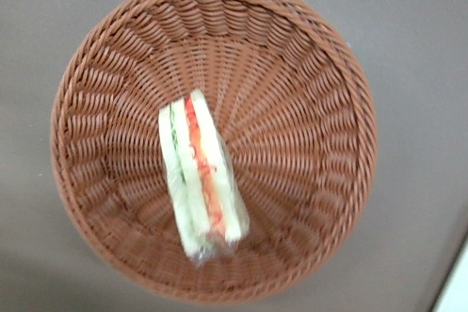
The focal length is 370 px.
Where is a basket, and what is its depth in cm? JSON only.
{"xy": [306, 122], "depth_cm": 35.6}
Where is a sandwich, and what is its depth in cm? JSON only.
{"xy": [202, 181], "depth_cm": 28.9}
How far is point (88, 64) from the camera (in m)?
0.317
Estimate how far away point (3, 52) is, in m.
0.365
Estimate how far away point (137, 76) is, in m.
0.356
